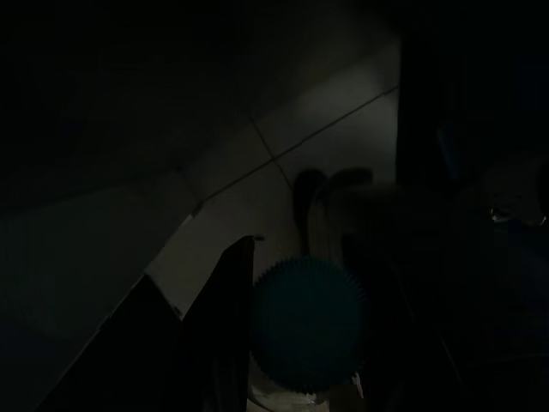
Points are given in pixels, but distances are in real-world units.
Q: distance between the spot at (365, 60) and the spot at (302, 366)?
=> ~60.8 centimeters.
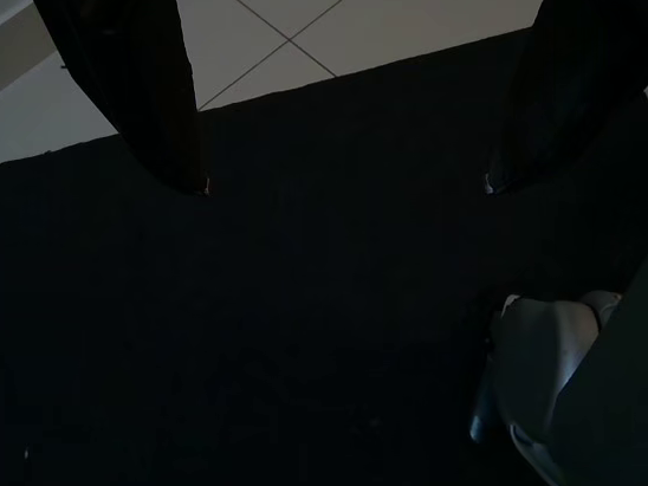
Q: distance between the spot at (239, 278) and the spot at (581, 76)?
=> ~47.1 centimeters.
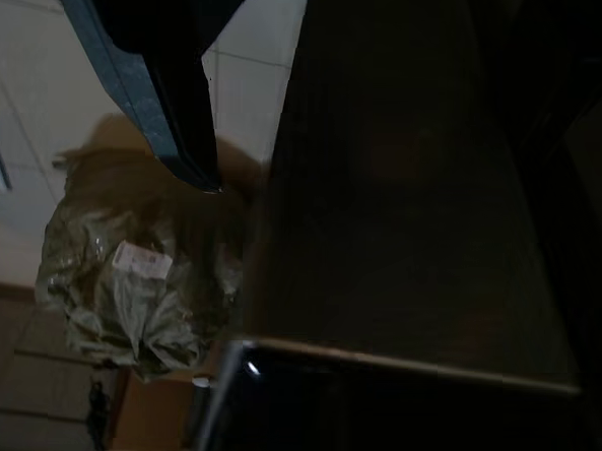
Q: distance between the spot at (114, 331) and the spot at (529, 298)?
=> ~85.2 centimeters.
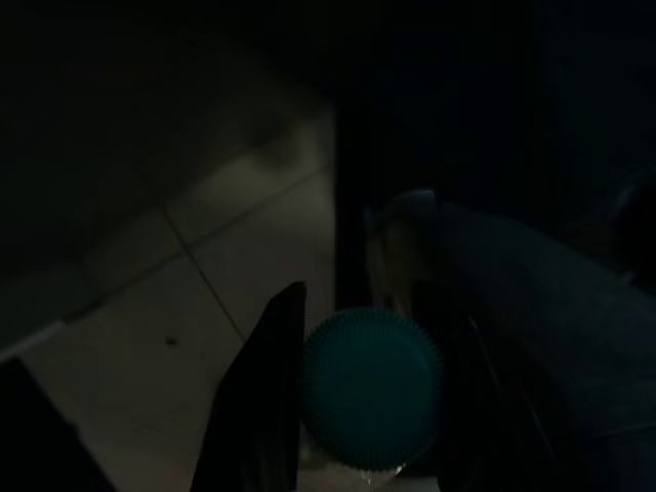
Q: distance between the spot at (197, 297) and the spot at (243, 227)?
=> ~12.8 centimeters.
